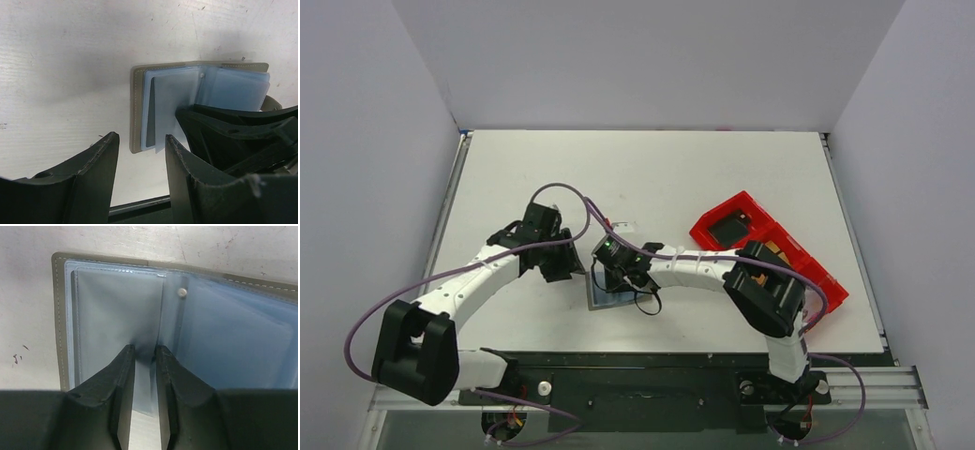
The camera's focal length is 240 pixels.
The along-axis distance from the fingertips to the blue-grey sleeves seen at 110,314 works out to 1.5 centimetres.
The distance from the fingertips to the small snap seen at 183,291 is 4.3 centimetres.
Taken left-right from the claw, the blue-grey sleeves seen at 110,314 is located 2.1 centimetres to the left.
